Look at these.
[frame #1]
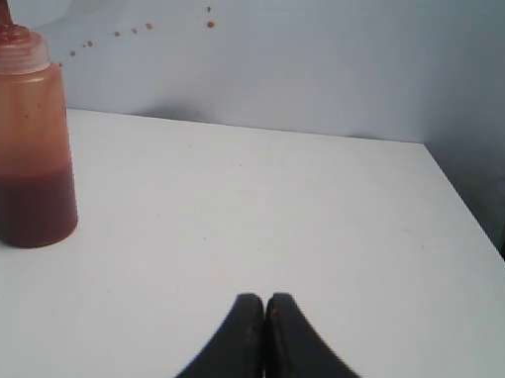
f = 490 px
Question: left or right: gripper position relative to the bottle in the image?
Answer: right

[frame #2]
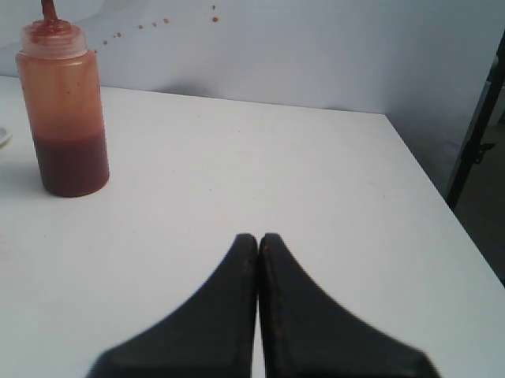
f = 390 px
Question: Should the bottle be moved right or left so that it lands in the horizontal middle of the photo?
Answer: right

